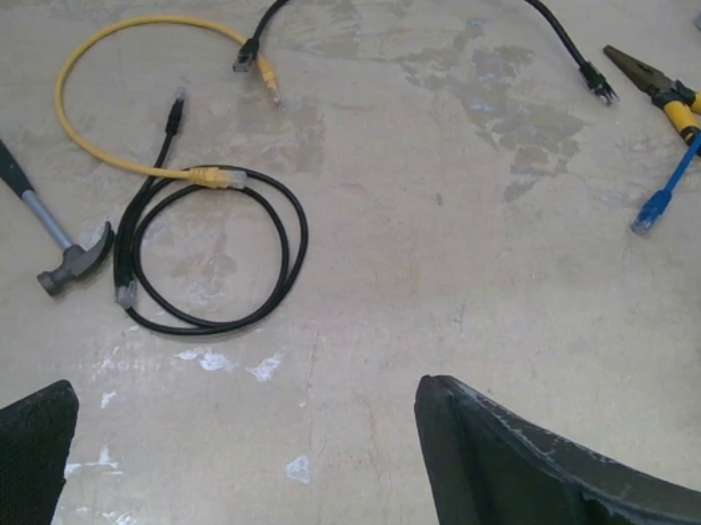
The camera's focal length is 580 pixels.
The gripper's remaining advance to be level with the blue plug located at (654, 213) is 257 mm.
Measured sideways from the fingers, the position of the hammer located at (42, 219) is 171 mm to the left.
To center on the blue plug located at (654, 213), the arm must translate right.
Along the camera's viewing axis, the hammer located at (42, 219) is 420 mm out.
